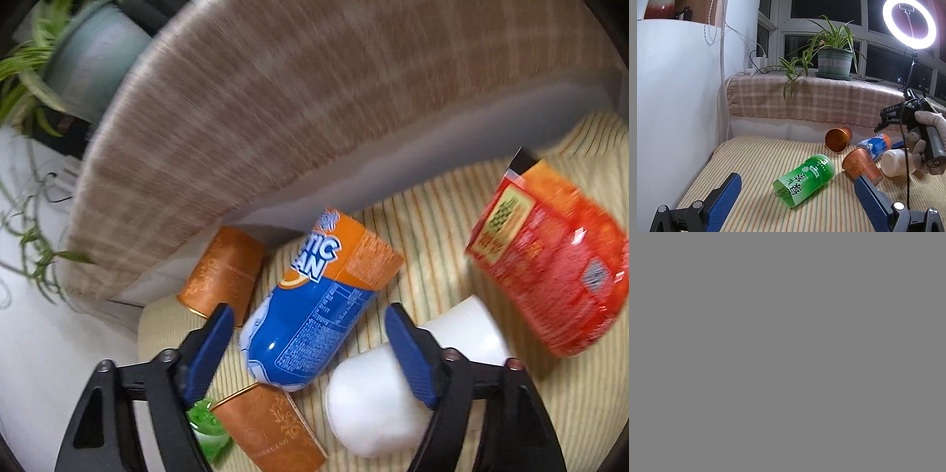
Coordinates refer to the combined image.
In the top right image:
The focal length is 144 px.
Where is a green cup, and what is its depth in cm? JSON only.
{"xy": [803, 180], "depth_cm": 23.5}
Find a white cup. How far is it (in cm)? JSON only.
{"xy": [896, 163], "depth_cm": 27.1}
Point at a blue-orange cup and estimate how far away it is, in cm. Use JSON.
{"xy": [875, 145], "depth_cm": 32.9}
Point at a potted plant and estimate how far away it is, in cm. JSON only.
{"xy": [834, 60], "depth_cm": 44.0}
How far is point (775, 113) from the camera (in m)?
0.451
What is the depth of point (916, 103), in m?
0.192
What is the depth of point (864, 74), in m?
1.005
